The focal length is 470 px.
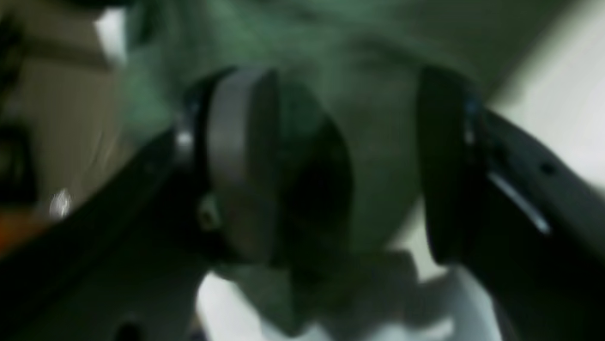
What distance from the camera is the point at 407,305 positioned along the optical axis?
16.4 centimetres

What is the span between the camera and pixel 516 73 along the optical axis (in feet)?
0.447

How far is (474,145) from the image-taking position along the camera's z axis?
0.079 metres

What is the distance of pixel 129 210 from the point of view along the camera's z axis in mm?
75

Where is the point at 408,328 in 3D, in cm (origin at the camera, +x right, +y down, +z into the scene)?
(3.7, 5.4, 16.4)

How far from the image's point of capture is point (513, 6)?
0.371 feet

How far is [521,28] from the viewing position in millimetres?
118

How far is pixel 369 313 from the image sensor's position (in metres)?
0.175

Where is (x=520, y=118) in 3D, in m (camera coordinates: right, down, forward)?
(0.068, -0.016, 0.138)

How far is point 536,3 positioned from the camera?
114 millimetres

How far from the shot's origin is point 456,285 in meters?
0.152

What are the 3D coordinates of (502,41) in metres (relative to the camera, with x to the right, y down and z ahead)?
(0.054, -0.035, 0.119)
